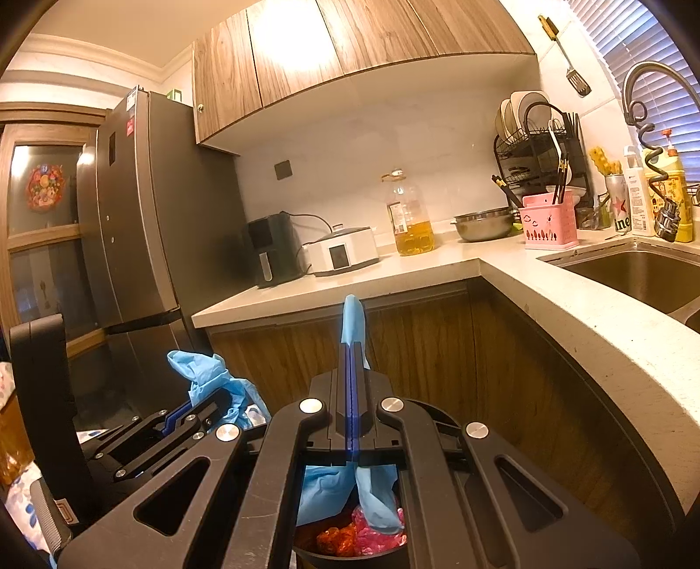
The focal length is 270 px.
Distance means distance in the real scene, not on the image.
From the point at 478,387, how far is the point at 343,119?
1.284 metres

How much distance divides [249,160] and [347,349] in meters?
1.481

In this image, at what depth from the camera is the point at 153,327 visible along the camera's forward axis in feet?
2.654

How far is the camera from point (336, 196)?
1247mm

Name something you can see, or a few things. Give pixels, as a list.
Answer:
- sink [635, 276]

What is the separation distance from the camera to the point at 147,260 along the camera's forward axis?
74.5 cm

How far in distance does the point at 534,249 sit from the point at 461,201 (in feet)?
2.082

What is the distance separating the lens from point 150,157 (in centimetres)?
73.2

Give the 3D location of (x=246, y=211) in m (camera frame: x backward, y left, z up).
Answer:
(-1.362, 0.551, 0.410)

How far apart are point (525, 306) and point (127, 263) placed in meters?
1.193

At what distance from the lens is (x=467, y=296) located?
0.683 meters

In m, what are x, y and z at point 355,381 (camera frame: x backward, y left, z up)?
(-0.098, -0.003, -0.036)

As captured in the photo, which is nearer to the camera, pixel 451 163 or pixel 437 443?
pixel 437 443

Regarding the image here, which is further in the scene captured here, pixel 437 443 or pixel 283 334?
pixel 283 334

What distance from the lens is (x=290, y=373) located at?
2.826 ft

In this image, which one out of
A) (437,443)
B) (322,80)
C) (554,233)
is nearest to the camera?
(437,443)

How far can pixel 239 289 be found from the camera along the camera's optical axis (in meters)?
1.201

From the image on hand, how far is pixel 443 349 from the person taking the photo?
0.731 m
